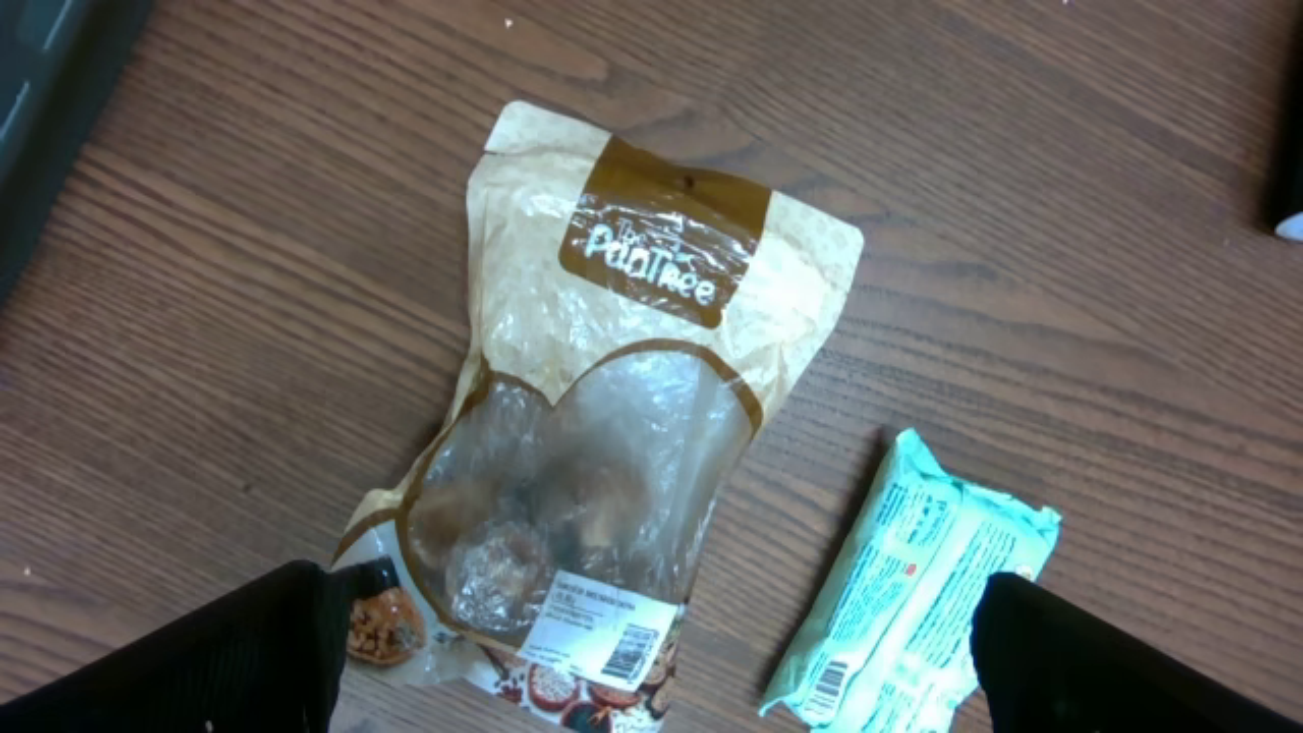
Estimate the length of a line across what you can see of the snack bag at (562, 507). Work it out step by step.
Physical size ~ 20.8 cm
Endpoints: (496, 692), (683, 169)
Size in pixels = sqrt((683 - 496)**2 + (692 - 169)**2) = 555 px
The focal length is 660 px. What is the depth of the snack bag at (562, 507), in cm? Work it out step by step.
Depth = focal length * physical size / size in pixels = 660 * 20.8 / 555 = 24.7 cm
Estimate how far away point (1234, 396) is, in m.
0.293
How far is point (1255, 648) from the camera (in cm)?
29.6
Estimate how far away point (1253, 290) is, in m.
0.293
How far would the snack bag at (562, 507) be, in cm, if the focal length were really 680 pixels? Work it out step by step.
Depth = focal length * physical size / size in pixels = 680 * 20.8 / 555 = 25.5 cm
